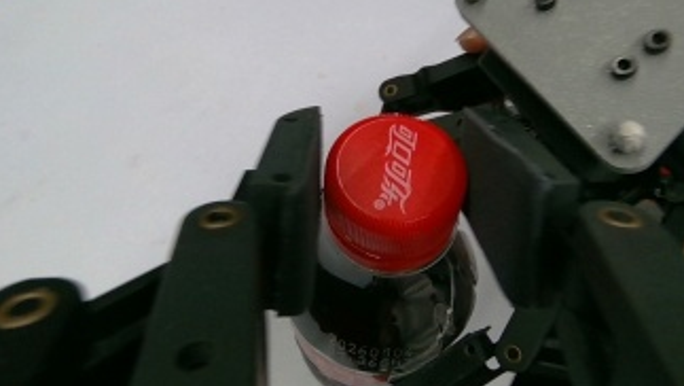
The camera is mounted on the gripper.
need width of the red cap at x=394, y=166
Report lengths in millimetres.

Just about 28 millimetres.

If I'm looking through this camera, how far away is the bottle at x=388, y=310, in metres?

Somewhere near 0.126 metres.

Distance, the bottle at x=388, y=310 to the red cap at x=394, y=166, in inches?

~2.0 inches

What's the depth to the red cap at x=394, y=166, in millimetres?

Estimated at 94 millimetres.

